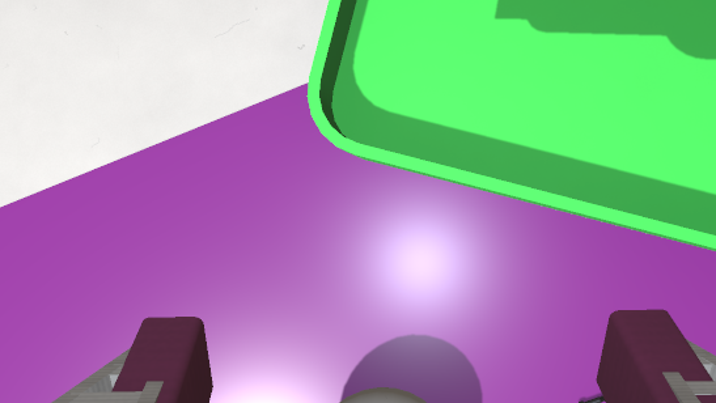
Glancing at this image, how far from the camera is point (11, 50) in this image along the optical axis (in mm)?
354

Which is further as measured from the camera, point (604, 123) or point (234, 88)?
point (234, 88)

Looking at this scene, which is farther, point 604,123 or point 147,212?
point 147,212

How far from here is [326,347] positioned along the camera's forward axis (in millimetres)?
336

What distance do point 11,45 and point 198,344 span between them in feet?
1.047

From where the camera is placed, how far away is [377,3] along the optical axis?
0.329 metres

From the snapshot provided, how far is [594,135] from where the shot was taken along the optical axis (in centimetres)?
31.7

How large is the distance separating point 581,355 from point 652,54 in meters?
0.148

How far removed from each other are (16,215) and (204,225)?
0.101m

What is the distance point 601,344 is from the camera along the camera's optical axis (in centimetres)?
32.0

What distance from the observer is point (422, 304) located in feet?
1.083

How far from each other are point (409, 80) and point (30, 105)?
0.647 ft

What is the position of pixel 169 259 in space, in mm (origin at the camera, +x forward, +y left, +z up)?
(345, 96, -30)

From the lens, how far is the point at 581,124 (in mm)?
318

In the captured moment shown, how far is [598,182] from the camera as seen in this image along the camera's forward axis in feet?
1.040

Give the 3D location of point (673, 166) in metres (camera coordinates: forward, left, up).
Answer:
(0.313, -0.149, 0.016)
